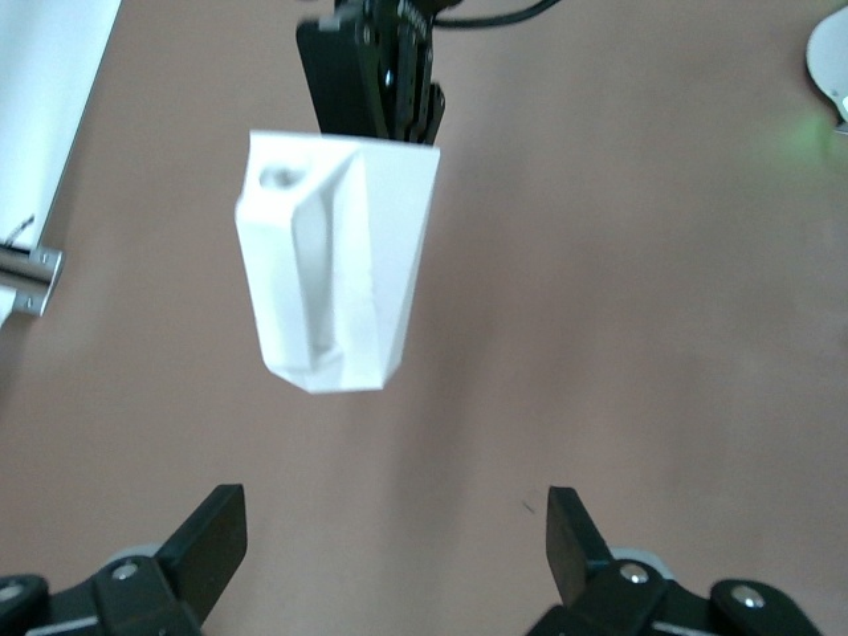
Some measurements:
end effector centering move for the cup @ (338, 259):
29 mm left, then 85 mm up
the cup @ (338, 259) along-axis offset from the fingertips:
69 mm
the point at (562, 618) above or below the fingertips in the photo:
below
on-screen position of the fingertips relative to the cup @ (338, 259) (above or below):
below
